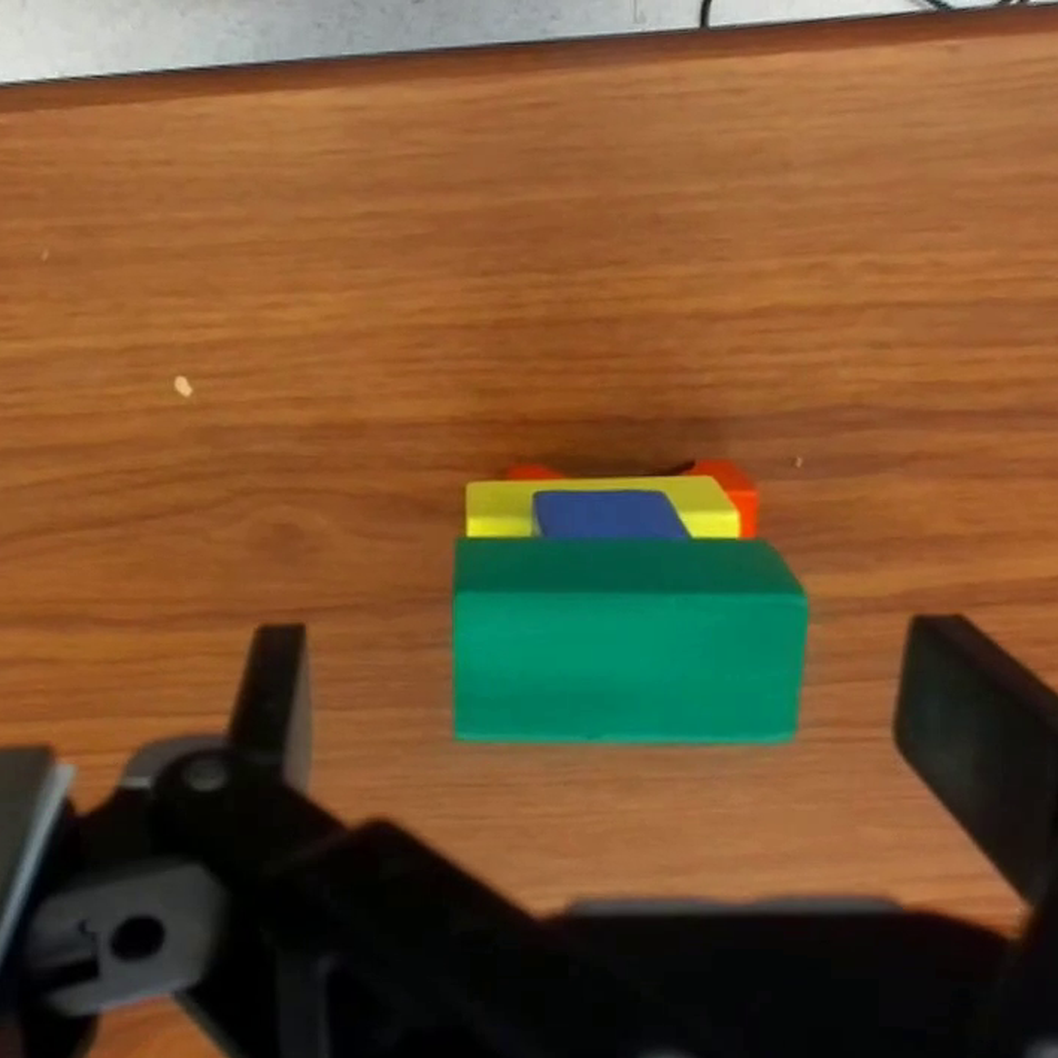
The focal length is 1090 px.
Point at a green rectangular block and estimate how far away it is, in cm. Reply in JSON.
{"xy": [628, 646], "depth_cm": 18.9}
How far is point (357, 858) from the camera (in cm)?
9.3
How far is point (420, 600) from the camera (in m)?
0.326
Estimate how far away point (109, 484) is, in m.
0.318
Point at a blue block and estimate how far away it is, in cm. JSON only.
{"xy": [609, 515], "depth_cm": 23.1}
